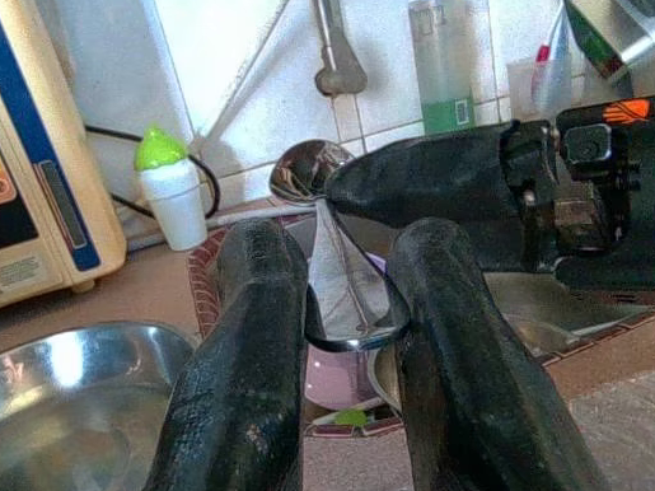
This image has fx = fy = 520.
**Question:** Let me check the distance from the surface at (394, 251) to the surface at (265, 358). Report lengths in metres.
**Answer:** Around 0.044 metres.

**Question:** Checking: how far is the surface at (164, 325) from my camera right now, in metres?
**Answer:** Around 0.277 metres.

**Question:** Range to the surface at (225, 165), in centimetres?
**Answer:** Around 57.8 centimetres.

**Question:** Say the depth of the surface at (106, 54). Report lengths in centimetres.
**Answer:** Around 50.8 centimetres.

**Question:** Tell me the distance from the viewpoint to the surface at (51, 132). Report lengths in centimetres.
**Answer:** Around 36.4 centimetres.

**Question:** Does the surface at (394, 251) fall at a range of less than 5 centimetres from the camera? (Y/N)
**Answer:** N.

